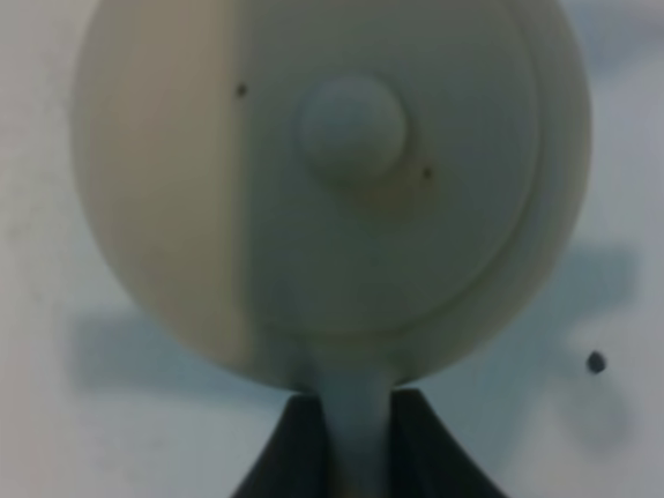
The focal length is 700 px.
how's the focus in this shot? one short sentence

The image is blurry and soft.

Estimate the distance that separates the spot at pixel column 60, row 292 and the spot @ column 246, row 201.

A straight line from the spot at pixel column 60, row 292 to the spot @ column 246, row 201 would be 77 mm long.

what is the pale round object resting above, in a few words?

a light-coloured surface

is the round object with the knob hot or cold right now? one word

Unknown

